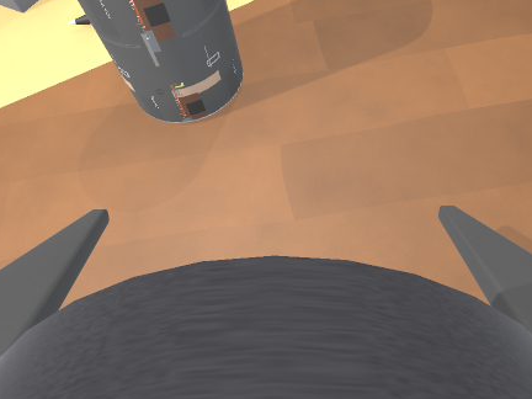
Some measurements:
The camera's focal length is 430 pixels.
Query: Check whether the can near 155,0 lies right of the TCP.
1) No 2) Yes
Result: 1) No
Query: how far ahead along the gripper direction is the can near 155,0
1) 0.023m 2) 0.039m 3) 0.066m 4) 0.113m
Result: 4) 0.113m
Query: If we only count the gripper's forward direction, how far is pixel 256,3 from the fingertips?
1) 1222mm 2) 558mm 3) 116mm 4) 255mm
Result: 4) 255mm
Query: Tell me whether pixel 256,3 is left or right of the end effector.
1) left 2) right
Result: 1) left
